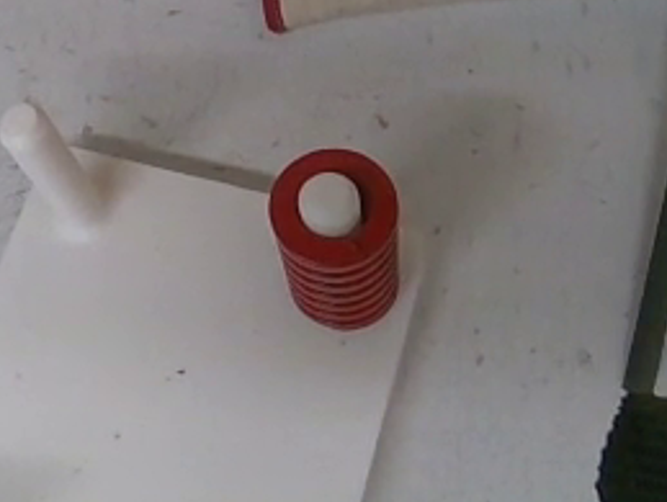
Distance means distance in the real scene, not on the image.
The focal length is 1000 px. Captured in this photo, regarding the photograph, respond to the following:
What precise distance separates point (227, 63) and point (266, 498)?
14.0 centimetres

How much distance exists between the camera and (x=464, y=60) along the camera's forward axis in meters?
0.324

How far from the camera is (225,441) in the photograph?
0.273 m

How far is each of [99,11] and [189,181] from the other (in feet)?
0.271

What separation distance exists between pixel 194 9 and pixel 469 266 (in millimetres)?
126

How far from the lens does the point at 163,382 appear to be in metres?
0.280

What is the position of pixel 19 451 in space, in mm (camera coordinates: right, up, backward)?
(-87, -56, -277)

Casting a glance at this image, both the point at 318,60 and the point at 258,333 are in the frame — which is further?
the point at 318,60

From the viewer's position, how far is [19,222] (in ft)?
0.995

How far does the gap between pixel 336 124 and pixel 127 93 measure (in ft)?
0.231

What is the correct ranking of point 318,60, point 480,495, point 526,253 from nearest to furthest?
1. point 480,495
2. point 526,253
3. point 318,60

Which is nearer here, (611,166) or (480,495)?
(480,495)

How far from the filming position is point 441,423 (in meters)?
0.287

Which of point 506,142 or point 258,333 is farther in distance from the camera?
point 506,142

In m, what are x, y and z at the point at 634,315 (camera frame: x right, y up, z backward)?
(0.079, -0.016, -0.295)

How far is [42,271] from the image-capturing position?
11.63 inches

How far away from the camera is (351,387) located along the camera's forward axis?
278mm

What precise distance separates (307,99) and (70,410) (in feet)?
0.400

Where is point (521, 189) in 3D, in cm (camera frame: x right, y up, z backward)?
(5.4, 1.9, -30.9)

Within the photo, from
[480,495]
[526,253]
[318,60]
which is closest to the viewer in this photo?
[480,495]

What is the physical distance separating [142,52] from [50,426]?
0.424ft

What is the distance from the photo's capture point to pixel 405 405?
0.947ft

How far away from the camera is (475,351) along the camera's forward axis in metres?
0.293
